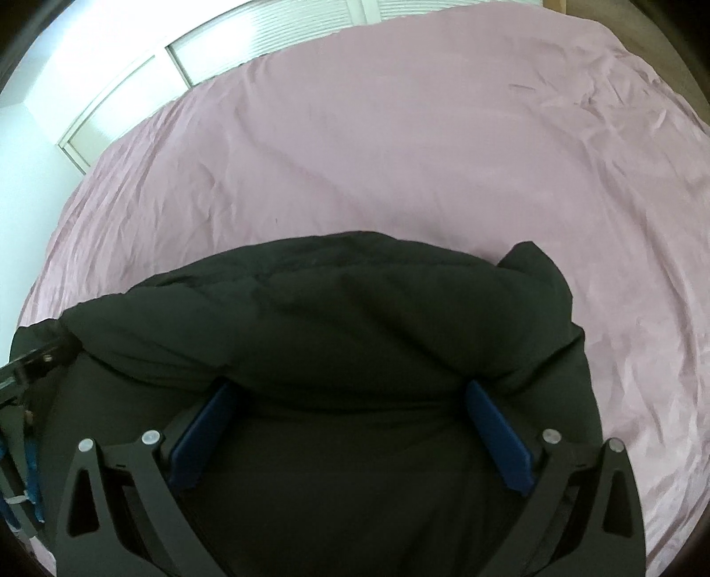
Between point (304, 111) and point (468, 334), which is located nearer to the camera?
point (468, 334)

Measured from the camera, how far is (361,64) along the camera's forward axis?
0.32 m

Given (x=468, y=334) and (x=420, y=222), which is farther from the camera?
(x=420, y=222)

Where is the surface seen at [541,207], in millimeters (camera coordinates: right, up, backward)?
(144, 69, -163)

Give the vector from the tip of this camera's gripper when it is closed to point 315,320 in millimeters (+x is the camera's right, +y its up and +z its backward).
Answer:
(-16, 27, 10)

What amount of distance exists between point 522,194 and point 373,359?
172mm

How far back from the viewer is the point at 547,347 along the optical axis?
0.371 feet

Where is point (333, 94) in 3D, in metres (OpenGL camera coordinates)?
(-0.023, 0.272, -0.291)

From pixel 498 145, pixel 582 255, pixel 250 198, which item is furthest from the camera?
pixel 250 198

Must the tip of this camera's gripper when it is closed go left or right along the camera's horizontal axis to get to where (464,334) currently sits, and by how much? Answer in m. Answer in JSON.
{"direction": "right", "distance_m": 0.050}

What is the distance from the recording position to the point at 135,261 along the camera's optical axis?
26.3 cm

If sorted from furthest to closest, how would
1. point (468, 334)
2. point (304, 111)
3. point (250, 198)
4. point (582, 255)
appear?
point (304, 111) > point (250, 198) > point (582, 255) > point (468, 334)

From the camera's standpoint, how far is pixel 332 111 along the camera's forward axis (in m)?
0.27

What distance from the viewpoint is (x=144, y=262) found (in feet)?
0.84

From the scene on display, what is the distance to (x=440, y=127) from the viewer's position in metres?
0.22

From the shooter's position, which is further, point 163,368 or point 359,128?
point 359,128

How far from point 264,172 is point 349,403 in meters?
0.24

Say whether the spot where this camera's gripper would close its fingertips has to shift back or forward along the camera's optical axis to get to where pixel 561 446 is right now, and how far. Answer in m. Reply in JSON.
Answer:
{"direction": "back", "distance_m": 0.073}

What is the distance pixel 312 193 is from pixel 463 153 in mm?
138

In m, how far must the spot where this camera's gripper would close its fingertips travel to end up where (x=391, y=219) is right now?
0.12

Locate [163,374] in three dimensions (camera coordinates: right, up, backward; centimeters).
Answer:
(-10.3, -4.2, -12.1)

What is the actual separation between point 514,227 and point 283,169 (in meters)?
0.22

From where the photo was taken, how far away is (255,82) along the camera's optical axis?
0.39m

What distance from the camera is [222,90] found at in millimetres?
427

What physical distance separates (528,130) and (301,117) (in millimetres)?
262

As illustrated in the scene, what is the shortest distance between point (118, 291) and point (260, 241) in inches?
8.69

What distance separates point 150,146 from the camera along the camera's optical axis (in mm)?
422
